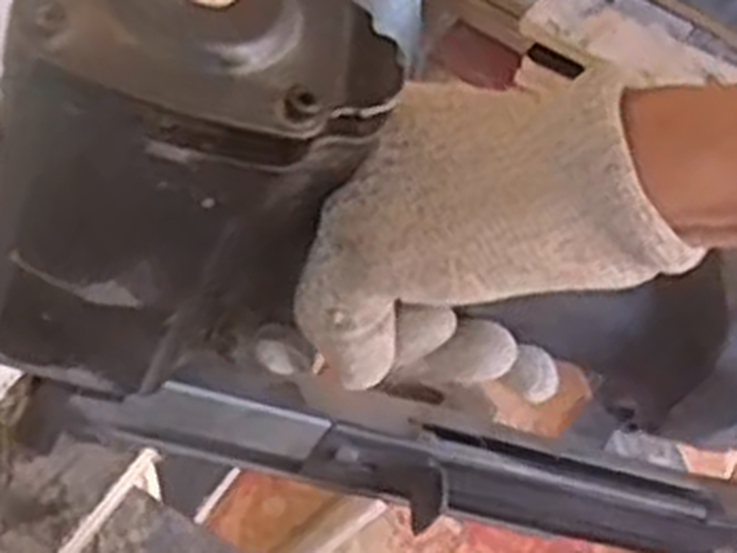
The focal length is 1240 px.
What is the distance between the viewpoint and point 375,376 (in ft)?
1.183

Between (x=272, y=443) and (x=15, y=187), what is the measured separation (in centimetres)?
17.0

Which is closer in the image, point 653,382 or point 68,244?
point 68,244

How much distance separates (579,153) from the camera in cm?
31.5

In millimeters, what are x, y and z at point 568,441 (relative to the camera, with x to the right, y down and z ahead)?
(77, 64, 474)

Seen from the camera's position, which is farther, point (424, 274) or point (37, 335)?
point (37, 335)

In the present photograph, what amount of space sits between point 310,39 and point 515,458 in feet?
0.718

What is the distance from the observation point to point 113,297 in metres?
0.339

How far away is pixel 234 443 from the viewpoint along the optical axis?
0.453 m

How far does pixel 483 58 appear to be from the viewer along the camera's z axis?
3.755 feet

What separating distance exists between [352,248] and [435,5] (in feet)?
2.803

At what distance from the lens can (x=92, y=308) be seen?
0.346m

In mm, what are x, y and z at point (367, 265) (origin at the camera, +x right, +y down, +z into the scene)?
(0, -3, 321)

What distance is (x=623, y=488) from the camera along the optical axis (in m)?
0.481

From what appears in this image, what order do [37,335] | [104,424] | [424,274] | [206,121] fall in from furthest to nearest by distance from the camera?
[104,424]
[37,335]
[424,274]
[206,121]

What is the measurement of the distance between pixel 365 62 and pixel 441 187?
0.123 feet

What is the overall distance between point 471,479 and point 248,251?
0.171m

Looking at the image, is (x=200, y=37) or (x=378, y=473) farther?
(x=378, y=473)

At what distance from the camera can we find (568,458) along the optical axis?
47.5cm

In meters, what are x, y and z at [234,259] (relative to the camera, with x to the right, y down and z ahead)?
(-0.036, -0.004, 0.335)

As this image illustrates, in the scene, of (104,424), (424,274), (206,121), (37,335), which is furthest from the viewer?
(104,424)

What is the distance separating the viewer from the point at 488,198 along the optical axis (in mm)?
319

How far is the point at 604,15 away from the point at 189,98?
0.768 meters
